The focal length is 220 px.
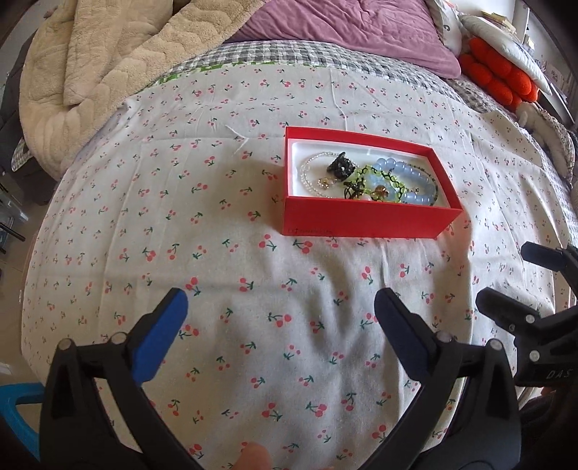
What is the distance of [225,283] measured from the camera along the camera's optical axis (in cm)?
17.8

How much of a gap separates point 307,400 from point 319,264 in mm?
119

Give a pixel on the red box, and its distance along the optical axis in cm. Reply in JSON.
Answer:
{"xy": [364, 221], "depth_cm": 18.2}

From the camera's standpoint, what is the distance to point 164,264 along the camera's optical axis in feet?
0.615

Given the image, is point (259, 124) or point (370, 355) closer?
point (370, 355)

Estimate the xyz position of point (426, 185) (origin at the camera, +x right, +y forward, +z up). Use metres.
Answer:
(0.157, 0.197, 0.045)

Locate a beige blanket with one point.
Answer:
(108,62)

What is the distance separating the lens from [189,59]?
362mm

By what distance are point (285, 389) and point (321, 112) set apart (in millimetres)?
330

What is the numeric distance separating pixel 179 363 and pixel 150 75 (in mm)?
511

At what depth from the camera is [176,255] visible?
0.629ft

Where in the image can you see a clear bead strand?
(310, 174)

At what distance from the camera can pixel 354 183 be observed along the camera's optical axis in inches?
7.42

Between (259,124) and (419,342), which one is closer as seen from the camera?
(419,342)

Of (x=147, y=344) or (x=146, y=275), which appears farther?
(x=146, y=275)

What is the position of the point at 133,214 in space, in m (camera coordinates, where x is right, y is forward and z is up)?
(-0.171, 0.219, 0.016)

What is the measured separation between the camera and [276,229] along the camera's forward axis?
205 millimetres

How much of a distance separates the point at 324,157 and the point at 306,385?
206 mm

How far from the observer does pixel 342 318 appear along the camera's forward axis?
17.0 centimetres

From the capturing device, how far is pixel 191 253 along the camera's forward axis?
192 millimetres
